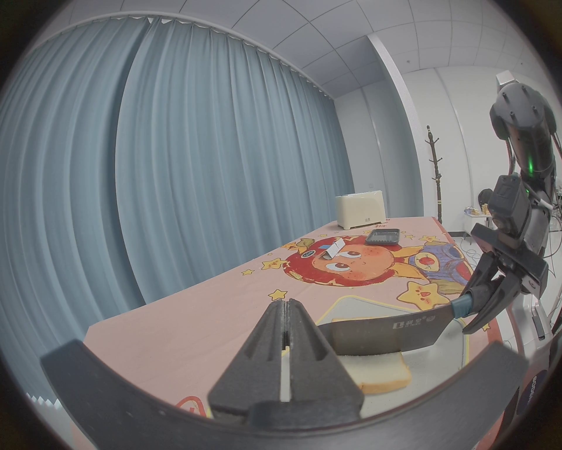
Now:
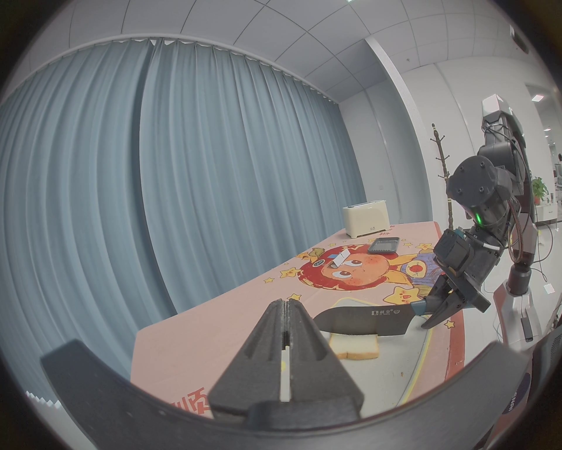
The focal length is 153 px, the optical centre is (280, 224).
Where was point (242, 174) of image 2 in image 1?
[228, 158]
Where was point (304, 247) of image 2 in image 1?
[291, 239]
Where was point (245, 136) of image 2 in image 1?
[234, 119]
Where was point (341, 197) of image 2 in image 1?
[331, 192]
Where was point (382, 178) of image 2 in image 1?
[373, 177]
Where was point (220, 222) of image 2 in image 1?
[199, 208]
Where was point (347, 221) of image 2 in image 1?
[340, 210]
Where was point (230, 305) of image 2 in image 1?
[196, 301]
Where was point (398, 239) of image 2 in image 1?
[397, 231]
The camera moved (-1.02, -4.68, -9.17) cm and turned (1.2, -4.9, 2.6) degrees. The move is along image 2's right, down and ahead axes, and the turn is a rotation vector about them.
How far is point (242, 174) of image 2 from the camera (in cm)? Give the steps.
In image 1: (228, 158)
Lens distortion: small
Corrected for the turn = (228, 158) rotated by (-1.2, 4.9, -2.6) degrees = (240, 165)
Shift in y = 165 - 174 = -9 px, too small to triangulate
Estimated depth: about 113.5 cm
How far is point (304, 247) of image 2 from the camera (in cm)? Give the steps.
In image 1: (291, 239)
Lens distortion: small
Corrected for the turn = (291, 239) rotated by (-1.2, 4.9, -2.6) degrees = (305, 242)
Shift in y = 242 - 247 = -5 px, too small to triangulate
Estimated depth: about 150.0 cm
